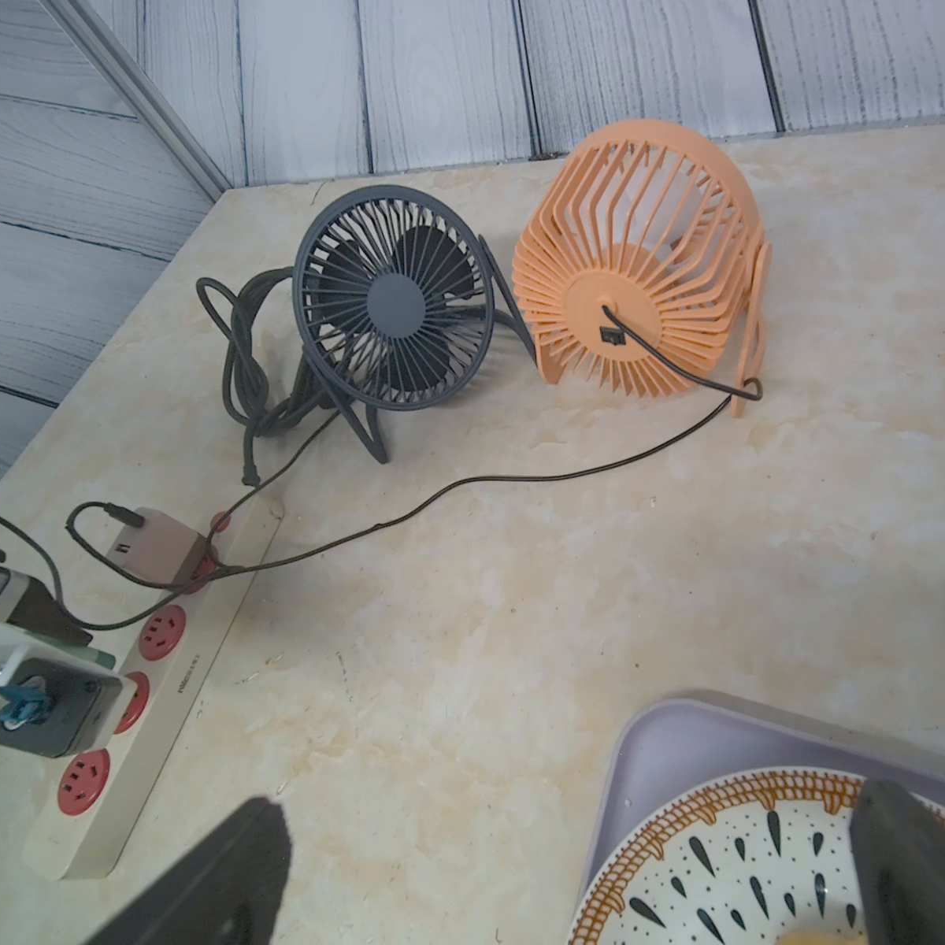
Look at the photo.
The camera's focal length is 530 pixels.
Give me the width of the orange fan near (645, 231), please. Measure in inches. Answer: 5.7
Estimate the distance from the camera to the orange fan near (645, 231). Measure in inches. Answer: 11.1
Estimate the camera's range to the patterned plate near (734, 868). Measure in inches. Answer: 8.5
